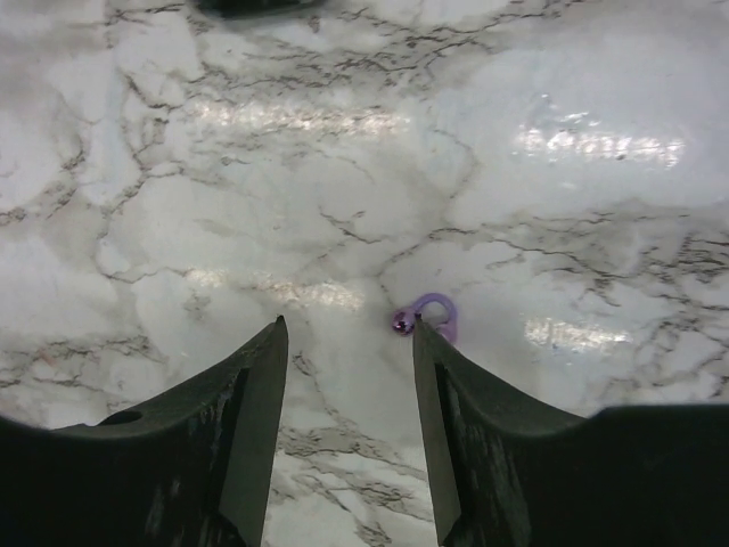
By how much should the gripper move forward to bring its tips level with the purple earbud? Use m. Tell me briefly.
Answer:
0.033 meters along the approach axis.
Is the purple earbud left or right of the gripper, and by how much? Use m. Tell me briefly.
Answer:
Approximately 0.023 meters to the right.
